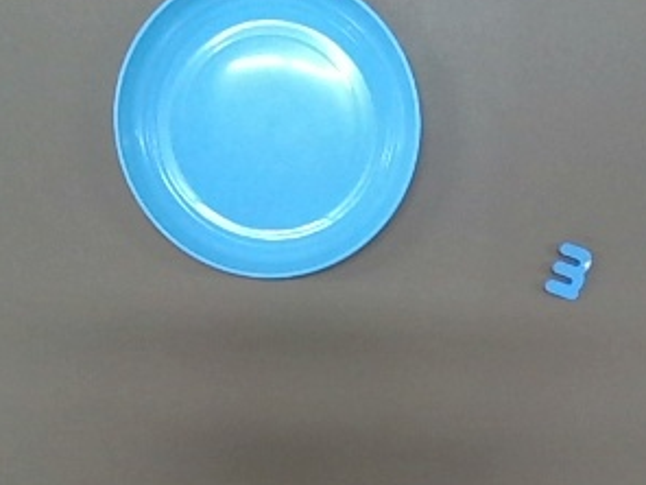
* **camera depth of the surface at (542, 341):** 59.3 centimeters.
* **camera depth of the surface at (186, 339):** 60.5 centimeters.
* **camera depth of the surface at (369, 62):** 56.3 centimeters.
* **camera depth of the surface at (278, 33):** 57.0 centimeters.
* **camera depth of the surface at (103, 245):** 59.8 centimeters.
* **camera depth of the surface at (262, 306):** 59.9 centimeters.
